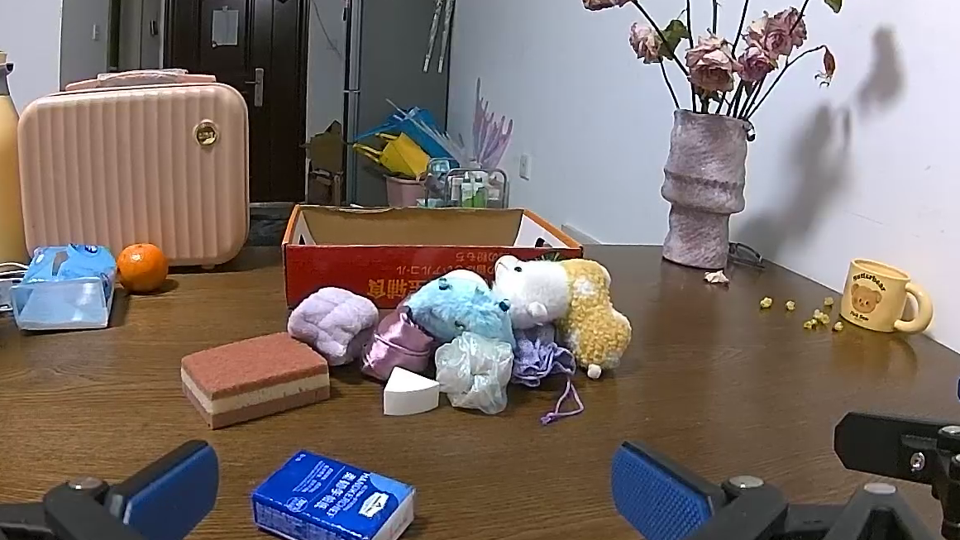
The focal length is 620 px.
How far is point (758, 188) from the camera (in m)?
1.01
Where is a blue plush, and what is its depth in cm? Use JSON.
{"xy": [462, 309], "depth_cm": 47.0}
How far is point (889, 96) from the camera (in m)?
0.68
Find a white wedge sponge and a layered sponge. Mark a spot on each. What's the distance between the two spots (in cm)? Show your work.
White wedge sponge: at (408, 396), depth ≈ 44.8 cm
Layered sponge: at (255, 379), depth ≈ 42.6 cm
Gap across the image ≈ 10.9 cm
Depth gap = 44.8 − 42.6 = 2.2 cm
Total distance = √(gap across the image² + depth gap²) = √(10.9² + 2.2²) = 11.1 cm
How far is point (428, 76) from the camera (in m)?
3.23
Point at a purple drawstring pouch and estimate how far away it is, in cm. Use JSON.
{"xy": [541, 363], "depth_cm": 48.5}
